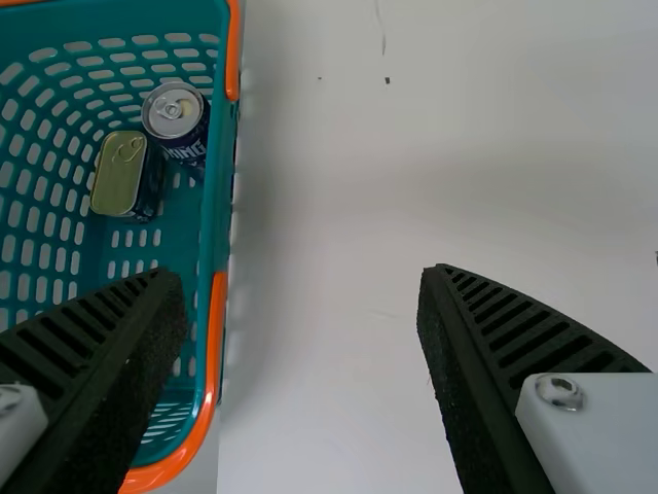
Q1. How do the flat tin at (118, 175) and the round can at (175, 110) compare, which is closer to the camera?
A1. The round can

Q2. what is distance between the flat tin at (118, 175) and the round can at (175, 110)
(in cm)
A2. Roughly 15.6 centimetres

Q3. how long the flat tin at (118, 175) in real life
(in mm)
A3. Roughly 102 millimetres

